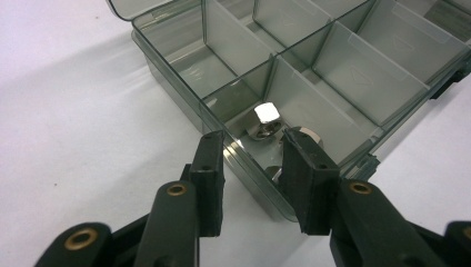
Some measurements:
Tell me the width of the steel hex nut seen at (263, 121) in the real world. 0.8 inches
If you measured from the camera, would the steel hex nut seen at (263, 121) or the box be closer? The steel hex nut
